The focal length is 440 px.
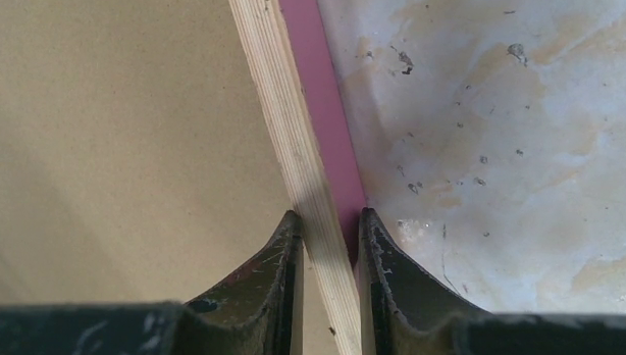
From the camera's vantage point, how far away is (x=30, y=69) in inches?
8.07

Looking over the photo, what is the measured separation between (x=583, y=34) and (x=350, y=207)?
80 millimetres

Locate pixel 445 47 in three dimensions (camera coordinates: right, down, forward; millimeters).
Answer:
(36, -35, 115)

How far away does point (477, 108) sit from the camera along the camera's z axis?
0.119 metres

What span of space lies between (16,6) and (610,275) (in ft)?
0.796

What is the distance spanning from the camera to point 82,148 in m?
0.212

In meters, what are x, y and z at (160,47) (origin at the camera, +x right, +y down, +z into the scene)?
(-0.055, -0.047, 0.161)

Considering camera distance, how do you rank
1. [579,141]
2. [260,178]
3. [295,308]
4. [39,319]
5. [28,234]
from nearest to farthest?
[39,319] → [295,308] → [579,141] → [260,178] → [28,234]

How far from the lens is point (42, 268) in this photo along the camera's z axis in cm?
28.6

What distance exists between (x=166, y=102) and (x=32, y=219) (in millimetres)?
151

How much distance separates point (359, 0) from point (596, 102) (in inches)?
2.68

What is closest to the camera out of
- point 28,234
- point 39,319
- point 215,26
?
point 39,319

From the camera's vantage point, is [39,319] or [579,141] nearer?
[39,319]

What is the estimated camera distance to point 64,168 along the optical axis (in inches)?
8.95

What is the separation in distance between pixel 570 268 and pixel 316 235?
78 mm

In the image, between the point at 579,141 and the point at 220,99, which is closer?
the point at 579,141

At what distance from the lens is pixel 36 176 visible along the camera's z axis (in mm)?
244

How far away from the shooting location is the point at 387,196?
0.147 m

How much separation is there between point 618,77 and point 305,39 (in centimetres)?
8.0

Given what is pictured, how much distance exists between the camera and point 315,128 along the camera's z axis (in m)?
0.125

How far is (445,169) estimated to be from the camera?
0.434ft

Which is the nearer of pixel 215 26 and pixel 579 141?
pixel 579 141

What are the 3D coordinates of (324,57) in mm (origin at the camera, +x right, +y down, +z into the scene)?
(4, -36, 130)
